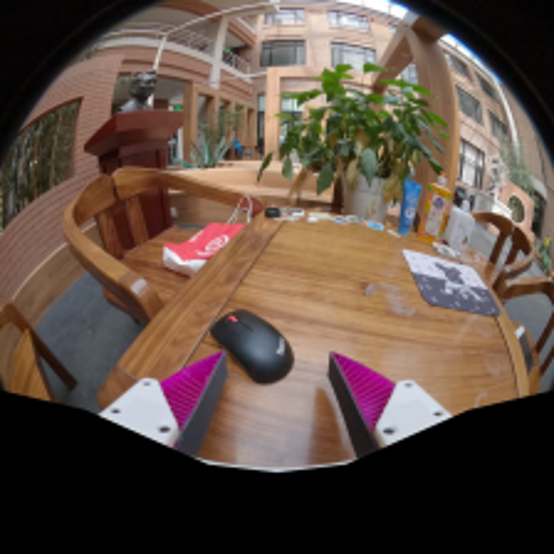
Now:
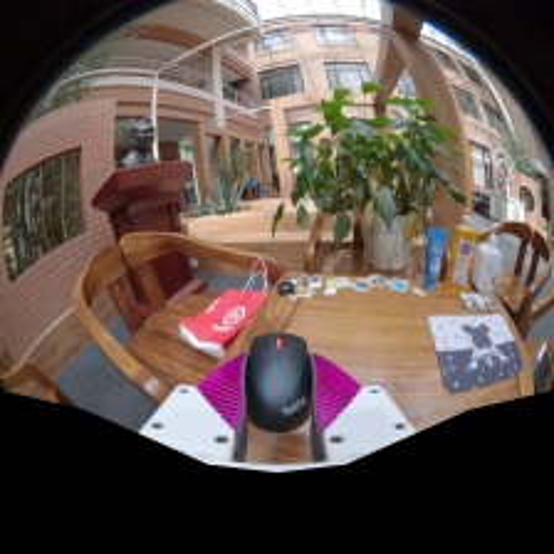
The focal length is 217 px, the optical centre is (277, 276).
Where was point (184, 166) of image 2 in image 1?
[177, 116]
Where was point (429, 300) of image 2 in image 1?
[403, 240]
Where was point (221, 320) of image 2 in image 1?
[204, 247]
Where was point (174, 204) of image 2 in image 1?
[162, 151]
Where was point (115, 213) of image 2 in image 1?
[105, 157]
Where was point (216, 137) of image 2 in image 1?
[207, 97]
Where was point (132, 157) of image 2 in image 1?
[131, 104]
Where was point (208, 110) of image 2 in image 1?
[205, 71]
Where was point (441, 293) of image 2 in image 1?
[414, 238]
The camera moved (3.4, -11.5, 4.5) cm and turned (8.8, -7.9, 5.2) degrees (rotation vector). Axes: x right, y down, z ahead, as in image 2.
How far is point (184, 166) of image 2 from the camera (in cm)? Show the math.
In image 1: (177, 116)
Lens distortion: too large to triangulate
Estimated depth ≈ 133.1 cm
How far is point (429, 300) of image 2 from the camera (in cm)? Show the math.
In image 1: (403, 240)
Lens distortion: too large to triangulate
Estimated depth ≈ 42.7 cm
